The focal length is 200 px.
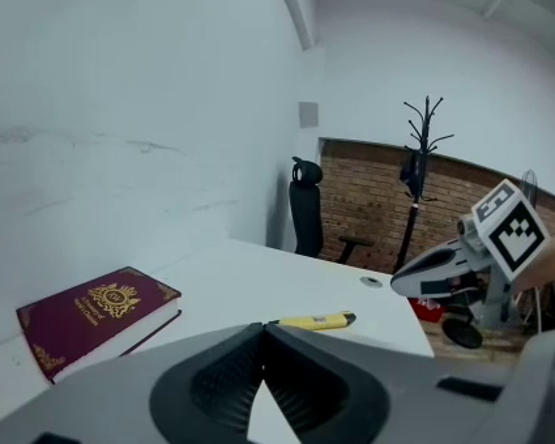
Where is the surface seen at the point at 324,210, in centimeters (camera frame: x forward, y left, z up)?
(194.5, -46.8, 11.1)

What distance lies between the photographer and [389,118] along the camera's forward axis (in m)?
1.476

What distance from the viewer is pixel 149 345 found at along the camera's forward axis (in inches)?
8.86

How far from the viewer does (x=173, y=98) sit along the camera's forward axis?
383mm

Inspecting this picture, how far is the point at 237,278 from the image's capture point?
0.467m

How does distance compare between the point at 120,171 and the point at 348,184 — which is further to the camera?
the point at 348,184

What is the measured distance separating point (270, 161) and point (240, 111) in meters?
0.428

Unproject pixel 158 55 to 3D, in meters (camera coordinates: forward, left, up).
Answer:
(0.307, 0.248, 0.363)

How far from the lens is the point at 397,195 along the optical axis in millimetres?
1721

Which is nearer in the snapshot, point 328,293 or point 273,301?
point 273,301

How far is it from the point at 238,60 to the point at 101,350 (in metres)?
0.857

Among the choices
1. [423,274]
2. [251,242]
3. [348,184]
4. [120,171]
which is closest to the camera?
[423,274]

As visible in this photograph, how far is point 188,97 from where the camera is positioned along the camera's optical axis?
16.80 inches

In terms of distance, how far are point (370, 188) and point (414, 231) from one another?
0.602 metres

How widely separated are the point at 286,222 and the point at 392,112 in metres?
1.333

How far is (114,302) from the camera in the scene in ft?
0.759

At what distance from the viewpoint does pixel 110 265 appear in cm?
30.4

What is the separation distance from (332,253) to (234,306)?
1761 millimetres

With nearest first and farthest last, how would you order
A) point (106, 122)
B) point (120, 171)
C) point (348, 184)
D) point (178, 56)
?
point (106, 122) < point (120, 171) < point (178, 56) < point (348, 184)

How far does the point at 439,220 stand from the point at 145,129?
2239 millimetres

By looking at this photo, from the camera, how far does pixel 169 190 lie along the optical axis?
1.424 ft

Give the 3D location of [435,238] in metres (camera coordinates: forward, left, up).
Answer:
(1.655, -1.541, -0.149)

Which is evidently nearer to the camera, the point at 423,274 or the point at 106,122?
the point at 423,274
